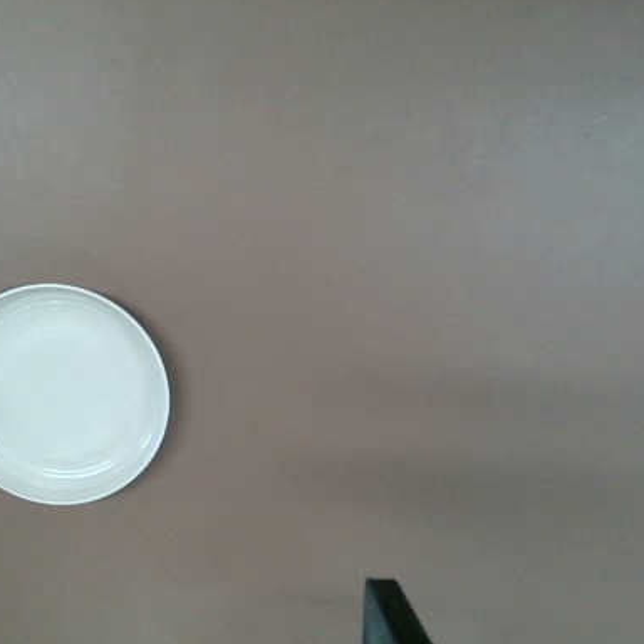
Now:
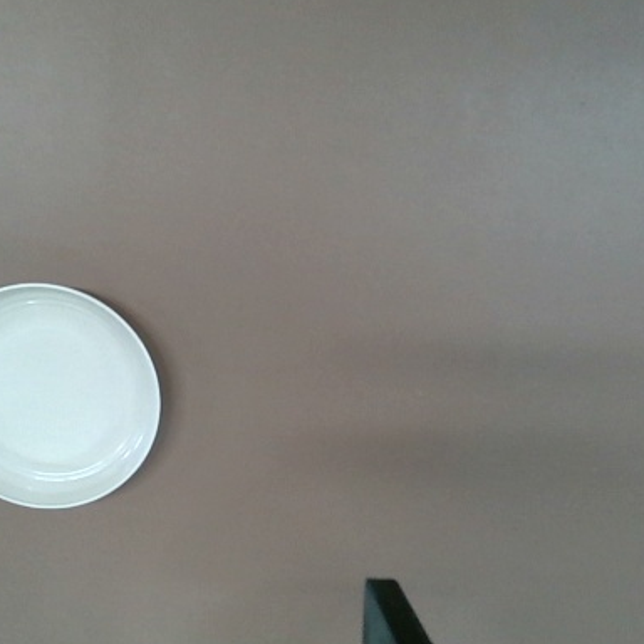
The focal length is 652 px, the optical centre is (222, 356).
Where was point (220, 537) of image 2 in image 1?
[221, 540]
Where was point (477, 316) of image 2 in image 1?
[479, 333]
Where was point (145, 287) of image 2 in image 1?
[159, 293]
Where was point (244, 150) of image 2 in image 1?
[261, 164]
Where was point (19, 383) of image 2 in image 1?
[33, 380]
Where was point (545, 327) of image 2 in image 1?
[545, 347]
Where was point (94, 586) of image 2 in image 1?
[96, 583]
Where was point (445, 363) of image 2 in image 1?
[447, 378]
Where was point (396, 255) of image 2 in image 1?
[403, 272]
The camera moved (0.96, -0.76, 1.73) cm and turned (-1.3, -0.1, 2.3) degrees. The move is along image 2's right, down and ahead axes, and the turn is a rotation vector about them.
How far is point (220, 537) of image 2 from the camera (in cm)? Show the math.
Same point in image 1: (221, 540)
Lens distortion: small
Without the rotation = (221, 540) rotated by (1.3, 0.1, -2.3) degrees = (229, 524)
Disparity in y = 524 - 537 = -13 px
Pixels from centre = 524 - 356 = 168 px
Depth = (focal length * move down - pixels from centre * move ahead) / disparity = (652 * (-0.76) - 168 * 1.73) / (-13) = (-495.52 - 290.64) / (-13) = -786.16 / (-13) = 60.5 cm
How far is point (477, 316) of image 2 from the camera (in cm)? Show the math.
Same point in image 1: (479, 333)
Lens distortion: small
Without the rotation = (479, 333) rotated by (1.3, 0.1, -2.3) degrees = (479, 308)
Disparity in y = 308 - 316 = -8 px, too small to triangulate
Depth by eye ~ 55.2 cm
